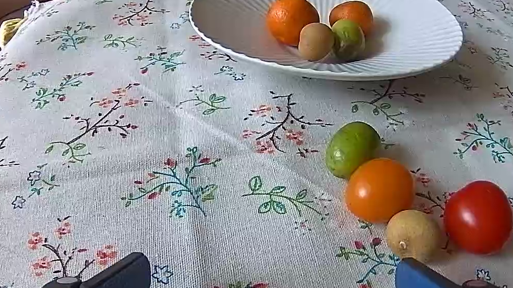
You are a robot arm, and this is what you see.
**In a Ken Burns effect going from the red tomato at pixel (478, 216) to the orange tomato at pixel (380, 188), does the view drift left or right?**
left

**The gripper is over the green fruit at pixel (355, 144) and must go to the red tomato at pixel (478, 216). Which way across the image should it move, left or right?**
right

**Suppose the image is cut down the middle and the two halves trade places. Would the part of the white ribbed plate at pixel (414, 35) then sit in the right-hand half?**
no

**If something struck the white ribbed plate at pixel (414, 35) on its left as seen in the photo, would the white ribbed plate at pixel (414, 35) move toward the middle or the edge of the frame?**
the edge

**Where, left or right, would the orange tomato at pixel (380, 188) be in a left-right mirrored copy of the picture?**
left

